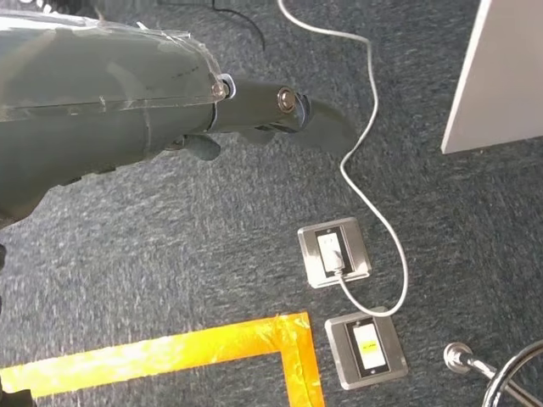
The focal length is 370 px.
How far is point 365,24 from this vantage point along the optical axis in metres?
0.832

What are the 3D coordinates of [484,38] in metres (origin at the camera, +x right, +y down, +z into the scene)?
(0.229, -0.177, 0.398)

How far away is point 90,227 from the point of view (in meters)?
0.719

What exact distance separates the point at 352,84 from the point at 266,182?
28.6 centimetres

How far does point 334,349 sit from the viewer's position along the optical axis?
62.7 cm

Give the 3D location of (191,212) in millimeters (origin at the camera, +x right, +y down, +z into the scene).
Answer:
(-159, 17, 717)

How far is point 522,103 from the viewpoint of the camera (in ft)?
1.871

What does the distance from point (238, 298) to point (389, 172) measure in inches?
14.82

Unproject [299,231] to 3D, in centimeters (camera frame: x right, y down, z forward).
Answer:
(5.2, 5.2, 69.3)

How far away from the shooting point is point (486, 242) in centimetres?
67.5

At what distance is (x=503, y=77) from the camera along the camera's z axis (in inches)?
19.11

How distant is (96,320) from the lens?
0.667 metres

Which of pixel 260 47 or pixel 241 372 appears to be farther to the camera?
pixel 260 47

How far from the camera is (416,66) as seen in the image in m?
0.793

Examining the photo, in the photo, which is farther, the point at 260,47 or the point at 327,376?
the point at 260,47

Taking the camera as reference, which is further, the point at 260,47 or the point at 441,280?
the point at 260,47

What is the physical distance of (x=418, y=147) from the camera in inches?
28.95

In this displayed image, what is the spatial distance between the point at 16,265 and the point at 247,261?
1.526 ft

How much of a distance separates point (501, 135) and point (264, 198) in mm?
454

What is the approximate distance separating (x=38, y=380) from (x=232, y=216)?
461 millimetres

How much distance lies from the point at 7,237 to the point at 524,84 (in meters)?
0.944
